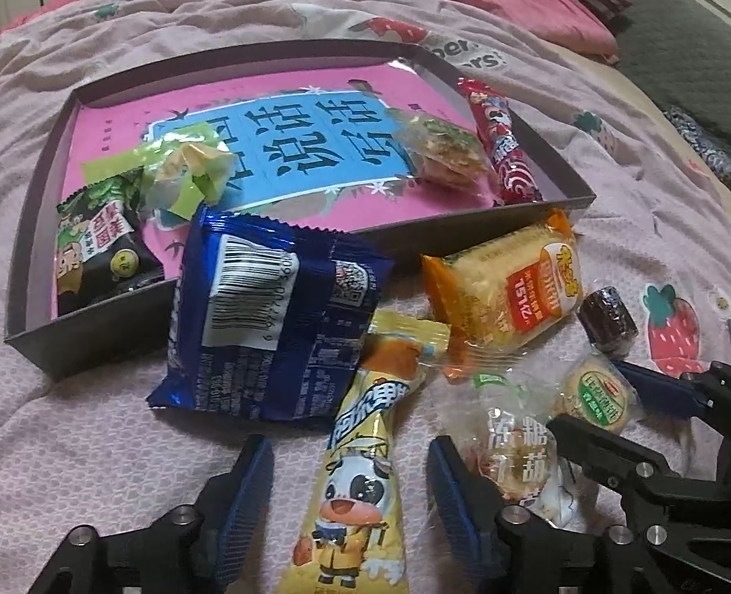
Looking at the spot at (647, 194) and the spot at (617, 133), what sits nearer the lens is the spot at (647, 194).
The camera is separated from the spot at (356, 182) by 19 centimetres.
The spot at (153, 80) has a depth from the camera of 21 centimetres.
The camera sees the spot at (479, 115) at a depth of 21 centimetres.
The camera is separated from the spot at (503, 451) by 11 centimetres.
